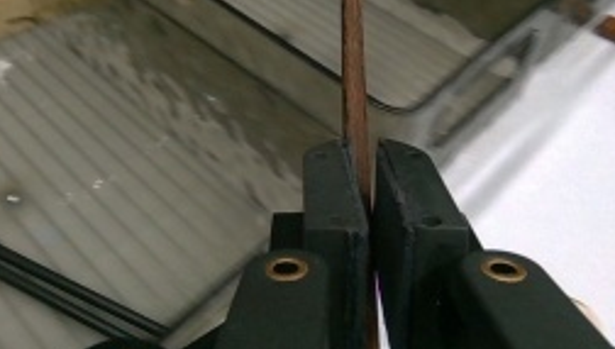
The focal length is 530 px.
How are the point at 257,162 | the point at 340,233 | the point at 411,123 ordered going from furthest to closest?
the point at 257,162 → the point at 411,123 → the point at 340,233

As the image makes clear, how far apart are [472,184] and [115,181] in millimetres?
172

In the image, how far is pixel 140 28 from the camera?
23.3 cm

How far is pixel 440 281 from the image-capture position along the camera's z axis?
7.7 cm

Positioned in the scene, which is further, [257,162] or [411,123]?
[257,162]

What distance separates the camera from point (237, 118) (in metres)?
0.216

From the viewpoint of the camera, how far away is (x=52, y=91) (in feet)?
0.927

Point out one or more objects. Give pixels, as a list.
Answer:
- brown chopstick (355, 42)

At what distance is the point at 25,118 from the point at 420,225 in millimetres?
254

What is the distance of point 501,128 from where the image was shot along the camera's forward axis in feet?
0.955

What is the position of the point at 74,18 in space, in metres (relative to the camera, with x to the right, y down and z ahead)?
(-0.126, -0.085, 0.285)

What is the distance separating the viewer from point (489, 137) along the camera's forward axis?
28.6cm

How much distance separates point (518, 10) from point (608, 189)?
112mm

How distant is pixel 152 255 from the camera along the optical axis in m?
0.226

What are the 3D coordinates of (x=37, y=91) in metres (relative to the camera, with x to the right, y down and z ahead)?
(-0.144, -0.044, 0.282)

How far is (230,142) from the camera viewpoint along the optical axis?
231 millimetres

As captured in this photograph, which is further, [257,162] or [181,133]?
[181,133]

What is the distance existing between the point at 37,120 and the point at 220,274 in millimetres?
131
